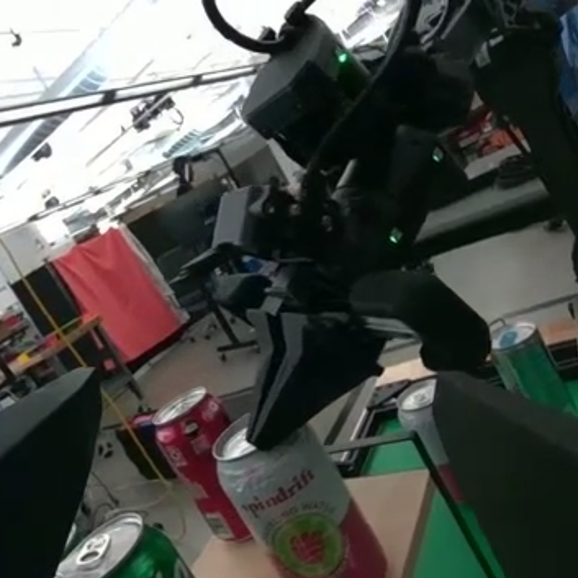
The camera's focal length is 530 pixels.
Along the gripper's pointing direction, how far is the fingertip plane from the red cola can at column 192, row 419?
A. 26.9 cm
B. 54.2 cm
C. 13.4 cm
A. 26.9 cm

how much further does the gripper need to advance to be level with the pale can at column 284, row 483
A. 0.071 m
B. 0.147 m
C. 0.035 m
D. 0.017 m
B. 0.147 m

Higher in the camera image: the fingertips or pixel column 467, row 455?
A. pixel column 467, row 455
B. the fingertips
B. the fingertips

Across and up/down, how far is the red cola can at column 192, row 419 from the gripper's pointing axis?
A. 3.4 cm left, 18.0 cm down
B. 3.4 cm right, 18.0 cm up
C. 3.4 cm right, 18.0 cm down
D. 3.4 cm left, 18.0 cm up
A. 3.4 cm left, 18.0 cm down

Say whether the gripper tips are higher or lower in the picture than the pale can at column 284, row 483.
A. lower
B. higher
B. higher

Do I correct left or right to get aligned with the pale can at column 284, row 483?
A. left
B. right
B. right

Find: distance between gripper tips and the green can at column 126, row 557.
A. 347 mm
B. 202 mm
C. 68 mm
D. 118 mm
B. 202 mm

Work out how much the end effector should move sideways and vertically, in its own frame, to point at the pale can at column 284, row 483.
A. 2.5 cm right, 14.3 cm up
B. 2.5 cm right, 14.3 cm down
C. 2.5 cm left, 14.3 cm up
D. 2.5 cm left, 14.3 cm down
B. 2.5 cm right, 14.3 cm down

